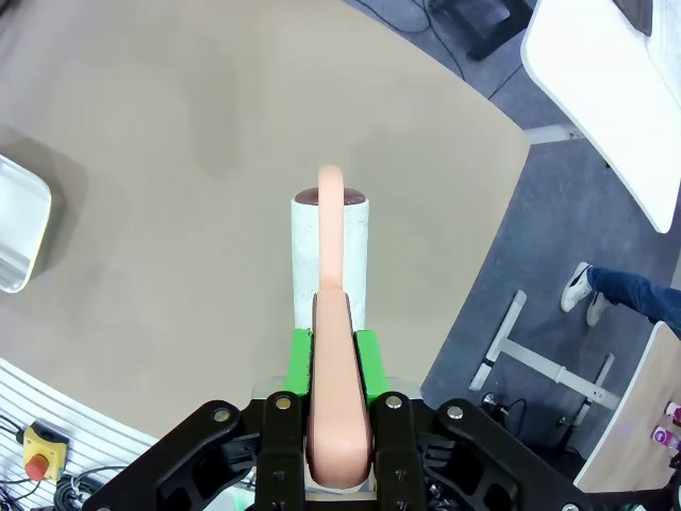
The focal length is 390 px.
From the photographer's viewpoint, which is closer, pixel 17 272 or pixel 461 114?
pixel 17 272

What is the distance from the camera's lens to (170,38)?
1.224 ft

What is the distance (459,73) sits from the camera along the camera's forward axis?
136.3 centimetres

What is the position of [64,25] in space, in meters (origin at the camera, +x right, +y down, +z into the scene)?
(-0.347, -0.297, 0.326)

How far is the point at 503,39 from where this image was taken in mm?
1187

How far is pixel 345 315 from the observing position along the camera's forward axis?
0.156 m

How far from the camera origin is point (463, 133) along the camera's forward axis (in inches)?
19.42

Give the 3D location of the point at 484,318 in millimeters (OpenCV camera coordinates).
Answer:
(616, 243, 1583)

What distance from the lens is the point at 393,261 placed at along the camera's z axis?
48.5 centimetres

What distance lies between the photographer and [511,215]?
5.125 ft

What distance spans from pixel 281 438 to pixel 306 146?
0.387 meters

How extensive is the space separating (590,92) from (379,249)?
0.535m

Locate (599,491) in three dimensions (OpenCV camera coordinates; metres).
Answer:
(0.877, 0.777, 0.937)

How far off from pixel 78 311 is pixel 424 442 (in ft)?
1.429

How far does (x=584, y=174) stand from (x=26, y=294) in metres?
2.153

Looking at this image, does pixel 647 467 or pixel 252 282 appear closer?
pixel 252 282

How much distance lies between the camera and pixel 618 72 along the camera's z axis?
600mm

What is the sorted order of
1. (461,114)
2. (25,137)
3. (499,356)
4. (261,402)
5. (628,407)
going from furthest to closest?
(499,356) > (628,407) > (461,114) > (25,137) > (261,402)

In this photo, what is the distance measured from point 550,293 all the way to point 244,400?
1.676 meters

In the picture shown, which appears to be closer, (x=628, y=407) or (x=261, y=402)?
(x=261, y=402)

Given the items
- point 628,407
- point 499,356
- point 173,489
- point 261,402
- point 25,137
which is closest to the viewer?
point 173,489

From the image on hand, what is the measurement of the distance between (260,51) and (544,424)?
85.55 inches

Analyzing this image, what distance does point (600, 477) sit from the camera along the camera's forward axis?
36.32 inches
